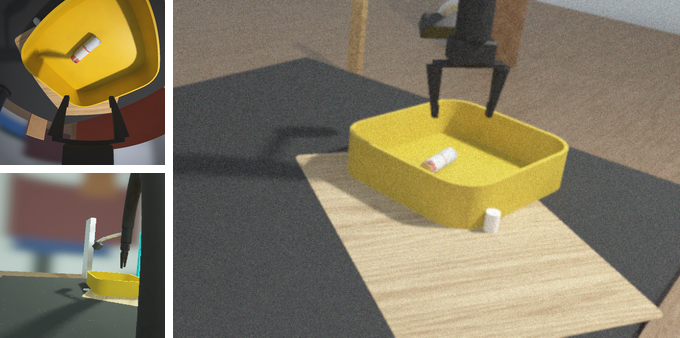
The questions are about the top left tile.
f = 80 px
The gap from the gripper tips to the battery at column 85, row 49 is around 9 cm.
